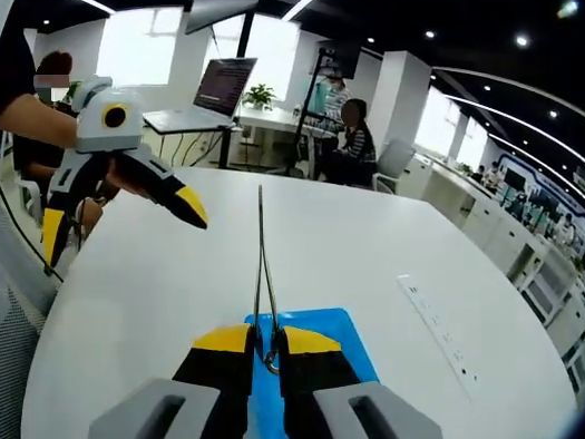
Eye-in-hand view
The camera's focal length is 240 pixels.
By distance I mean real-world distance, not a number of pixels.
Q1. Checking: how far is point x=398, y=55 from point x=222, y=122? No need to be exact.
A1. About 415 cm, straight-line.

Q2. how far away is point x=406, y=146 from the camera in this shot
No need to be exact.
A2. It's about 211 cm away.

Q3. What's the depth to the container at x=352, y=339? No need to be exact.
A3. The camera is 23 cm from the container at x=352, y=339.

